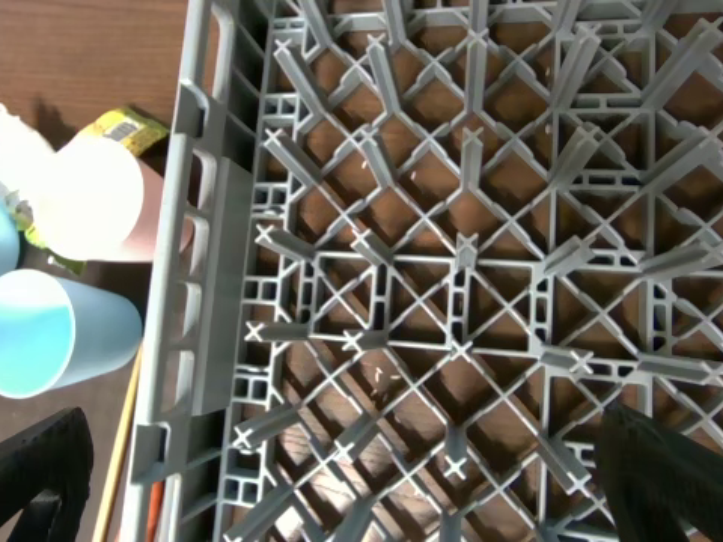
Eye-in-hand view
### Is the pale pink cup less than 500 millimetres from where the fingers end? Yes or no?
Yes

